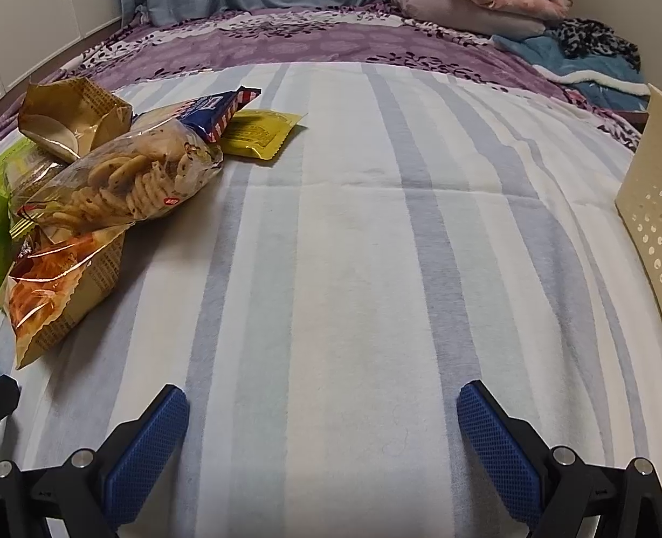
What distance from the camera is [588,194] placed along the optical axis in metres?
0.190

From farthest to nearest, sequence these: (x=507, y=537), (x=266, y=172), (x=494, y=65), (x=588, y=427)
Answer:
(x=494, y=65) > (x=266, y=172) > (x=588, y=427) > (x=507, y=537)

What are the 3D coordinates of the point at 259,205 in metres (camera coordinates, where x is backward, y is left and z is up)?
(-0.168, 0.037, 0.034)

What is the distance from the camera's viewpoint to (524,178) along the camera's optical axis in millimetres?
192

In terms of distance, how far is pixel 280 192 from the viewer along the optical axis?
0.174 metres

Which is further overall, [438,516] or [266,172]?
[266,172]

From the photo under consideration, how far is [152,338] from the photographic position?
0.121 metres

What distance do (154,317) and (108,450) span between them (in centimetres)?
7.3

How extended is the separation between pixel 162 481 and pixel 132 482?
0.109 ft

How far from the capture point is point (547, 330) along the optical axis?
0.123m

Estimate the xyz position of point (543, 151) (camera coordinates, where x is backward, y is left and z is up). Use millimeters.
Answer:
(-225, -178, 102)

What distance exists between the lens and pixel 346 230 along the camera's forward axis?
157mm

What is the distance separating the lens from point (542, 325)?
12.5 centimetres

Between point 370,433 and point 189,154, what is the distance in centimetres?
13.4

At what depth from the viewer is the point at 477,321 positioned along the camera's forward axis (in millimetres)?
127

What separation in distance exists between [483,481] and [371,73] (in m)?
0.392

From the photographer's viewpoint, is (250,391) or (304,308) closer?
(250,391)

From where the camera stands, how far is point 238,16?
918 mm

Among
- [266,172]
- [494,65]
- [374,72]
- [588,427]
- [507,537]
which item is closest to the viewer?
[507,537]

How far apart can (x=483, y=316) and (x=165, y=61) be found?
0.856 m

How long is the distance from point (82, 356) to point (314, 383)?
105 millimetres

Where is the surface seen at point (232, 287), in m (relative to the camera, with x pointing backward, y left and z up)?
(-0.137, 0.042, -0.008)

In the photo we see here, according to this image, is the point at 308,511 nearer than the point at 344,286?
Yes
